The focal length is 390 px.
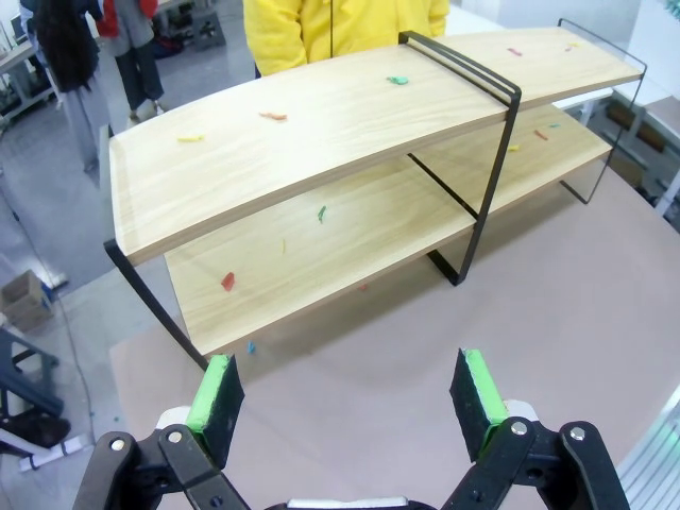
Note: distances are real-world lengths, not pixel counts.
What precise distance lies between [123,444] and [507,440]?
0.336 ft

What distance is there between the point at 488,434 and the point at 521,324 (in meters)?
0.556

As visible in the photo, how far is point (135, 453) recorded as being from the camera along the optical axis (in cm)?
8.6

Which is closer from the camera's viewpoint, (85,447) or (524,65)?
(524,65)

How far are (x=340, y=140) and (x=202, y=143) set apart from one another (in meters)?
0.132

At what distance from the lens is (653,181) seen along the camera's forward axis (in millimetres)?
1979

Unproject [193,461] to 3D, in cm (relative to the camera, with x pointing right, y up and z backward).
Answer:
(-3.6, -5.0, -8.3)

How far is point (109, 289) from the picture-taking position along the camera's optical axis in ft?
5.507

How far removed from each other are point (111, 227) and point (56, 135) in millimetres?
3620

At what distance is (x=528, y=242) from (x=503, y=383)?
0.292m

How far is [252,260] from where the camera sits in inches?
19.18

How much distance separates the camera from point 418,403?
522mm

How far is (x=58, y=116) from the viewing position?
296.5cm

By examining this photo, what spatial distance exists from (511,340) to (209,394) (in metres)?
0.563

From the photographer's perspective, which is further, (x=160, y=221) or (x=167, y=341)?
(x=167, y=341)

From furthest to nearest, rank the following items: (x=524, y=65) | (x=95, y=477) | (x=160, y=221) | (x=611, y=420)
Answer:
(x=611, y=420), (x=524, y=65), (x=160, y=221), (x=95, y=477)

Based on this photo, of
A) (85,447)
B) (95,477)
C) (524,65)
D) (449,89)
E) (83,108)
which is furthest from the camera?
(83,108)

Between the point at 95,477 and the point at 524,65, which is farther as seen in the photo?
the point at 524,65

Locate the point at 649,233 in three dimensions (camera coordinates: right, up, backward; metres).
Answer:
(0.715, 0.063, -0.683)

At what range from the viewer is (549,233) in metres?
0.694

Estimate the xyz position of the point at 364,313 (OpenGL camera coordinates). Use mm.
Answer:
(40, -86, -614)

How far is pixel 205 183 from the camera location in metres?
0.306

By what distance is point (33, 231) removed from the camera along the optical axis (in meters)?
1.985
